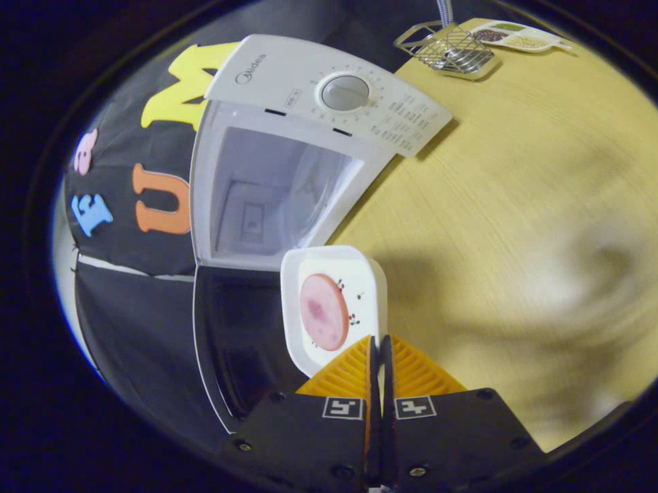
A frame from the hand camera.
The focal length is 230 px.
The range from the camera to the point at (299, 298) is twenty-five centimetres.
From where the picture was taken, the point at (381, 192) is about twenty-eight centimetres away.
Relative to the point at (492, 288), the point at (452, 322) is further back by three centimetres.
The camera sees the point at (439, 213) at a depth of eighteen centimetres.
The point at (340, 124) has a depth from the camera of seventeen centimetres.
The Euclidean distance from the point at (381, 192) to the point at (452, 322) measures twenty centimetres.
The point at (304, 356) sits twenty-three centimetres from the camera.
